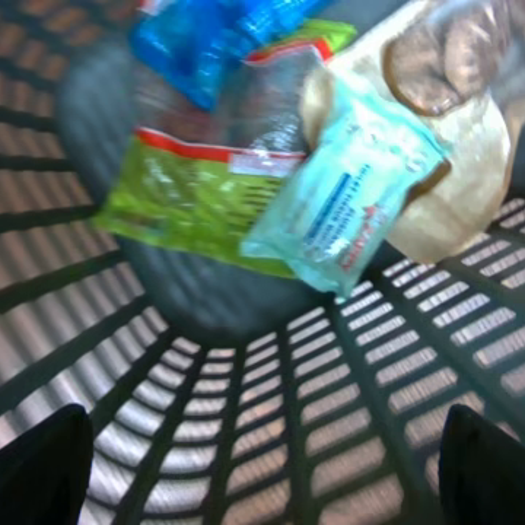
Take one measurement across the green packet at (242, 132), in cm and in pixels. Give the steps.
True size ≈ 10.8 cm
Edges: (137, 106), (307, 149)
Apparent size = √((307 − 137)² + (149 − 106)²) = 175 px
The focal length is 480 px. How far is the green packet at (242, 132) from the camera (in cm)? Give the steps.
Distance from the camera = focal length × true size ÷ apparent size = 480 × 10.8 ÷ 175 = 29.6 cm
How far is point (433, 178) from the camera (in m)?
0.297
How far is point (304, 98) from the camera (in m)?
0.296
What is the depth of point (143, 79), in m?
0.289
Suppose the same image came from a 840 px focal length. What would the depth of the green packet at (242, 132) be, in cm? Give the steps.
Distance from the camera = focal length × true size ÷ apparent size = 840 × 10.8 ÷ 175 = 51.8 cm
